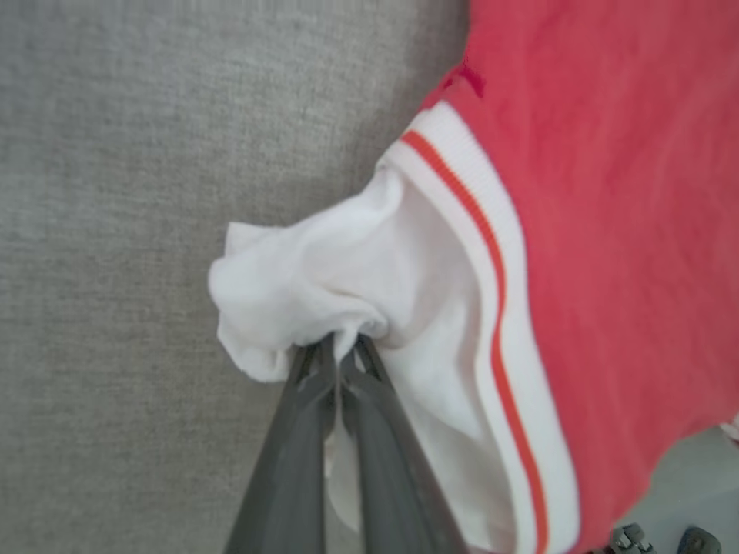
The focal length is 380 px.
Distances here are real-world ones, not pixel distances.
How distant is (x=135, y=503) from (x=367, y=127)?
111mm

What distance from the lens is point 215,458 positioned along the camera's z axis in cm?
9.5

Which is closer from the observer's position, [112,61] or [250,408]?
[112,61]

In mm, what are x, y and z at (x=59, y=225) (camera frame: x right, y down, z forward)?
(-65, -11, 72)

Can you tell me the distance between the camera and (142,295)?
8.0cm

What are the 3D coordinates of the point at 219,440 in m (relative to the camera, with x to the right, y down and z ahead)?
(-0.038, 0.042, 0.095)

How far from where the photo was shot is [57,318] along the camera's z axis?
0.246 feet

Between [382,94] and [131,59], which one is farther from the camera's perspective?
[382,94]

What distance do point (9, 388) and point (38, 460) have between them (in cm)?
1.9

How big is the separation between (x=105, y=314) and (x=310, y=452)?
0.055 metres

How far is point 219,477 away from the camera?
9.7 centimetres

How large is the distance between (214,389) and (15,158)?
66mm

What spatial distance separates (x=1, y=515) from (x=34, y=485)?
0.011 m

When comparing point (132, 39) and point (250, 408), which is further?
point (250, 408)

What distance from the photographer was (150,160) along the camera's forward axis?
0.076 m

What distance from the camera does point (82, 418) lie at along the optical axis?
0.081 meters

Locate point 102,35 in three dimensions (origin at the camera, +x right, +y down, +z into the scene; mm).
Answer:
(-54, -50, 69)

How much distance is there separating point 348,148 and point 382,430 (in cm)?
6.4

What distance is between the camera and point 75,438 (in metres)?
0.081

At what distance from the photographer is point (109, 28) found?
0.229 feet

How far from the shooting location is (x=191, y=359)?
0.287 ft
